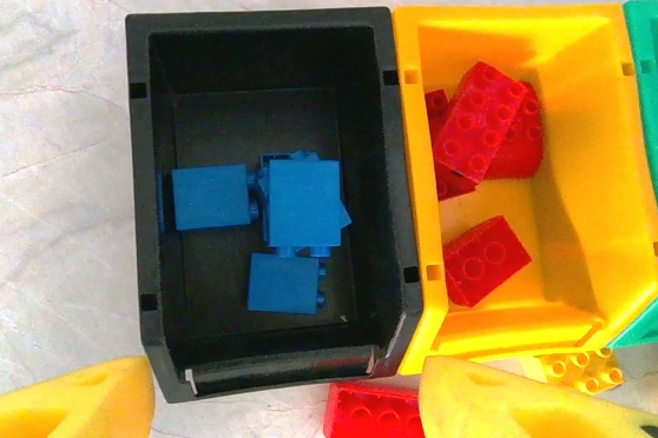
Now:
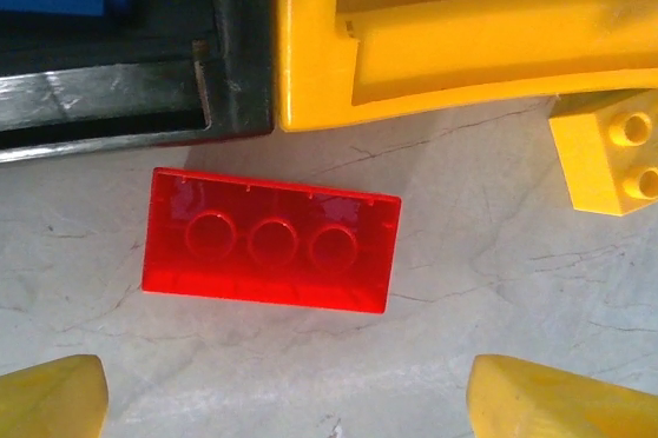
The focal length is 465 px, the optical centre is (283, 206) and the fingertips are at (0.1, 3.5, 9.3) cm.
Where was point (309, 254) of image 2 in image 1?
[405, 429]
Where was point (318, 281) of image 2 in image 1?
out of view
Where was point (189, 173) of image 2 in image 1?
[353, 389]
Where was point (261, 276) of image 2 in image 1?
out of view
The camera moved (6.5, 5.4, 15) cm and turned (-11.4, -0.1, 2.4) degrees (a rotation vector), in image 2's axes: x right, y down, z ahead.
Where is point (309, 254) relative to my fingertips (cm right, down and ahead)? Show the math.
Match in image 1: (405, 429)
Lens distortion: small
Without the rotation = (405, 429) rotated by (11.4, 0.1, -2.4) degrees = (404, 319)
Shift in x = 404 - 309 = 95 px
Pixels from centre = 404 - 283 = 121 px
Depth = (focal length * move right - pixels from centre * move ahead) / shift = (465 * 6.5 - 121 * 15) / 95 = (3022.5 - 1815) / 95 = 1207.5 / 95 = 12.7 cm
Right of the camera = (x - centre x) * depth / focal length = (309 - 283) * 12.7 / 465 = 0.7 cm
Down from the camera = (y - centre y) * depth / focal length = (254 - 206) * 12.7 / 465 = 1.3 cm
Offset = (right, down, depth) - fingertips = (0.7, 1.3, 12.7) - (0.1, 3.5, 9.3) = (0.6, -2.2, 3.4) cm
Would the fingertips close on that exact spot? no
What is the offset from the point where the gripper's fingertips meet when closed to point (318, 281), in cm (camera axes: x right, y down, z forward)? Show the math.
Match in image 1: out of view, so can't triangulate
Estimated depth ≈ 12.1 cm
Right of the camera = (x - centre x) * depth / focal length = (318 - 283) * 12.1 / 465 = 0.9 cm
Down from the camera = (y - centre y) * depth / focal length = (281 - 206) * 12.1 / 465 = 2.0 cm
Offset = (right, down, depth) - fingertips = (0.9, 2.0, 12.1) - (0.1, 3.5, 9.3) = (0.8, -1.5, 2.8) cm
Would the fingertips close on that exact spot? no
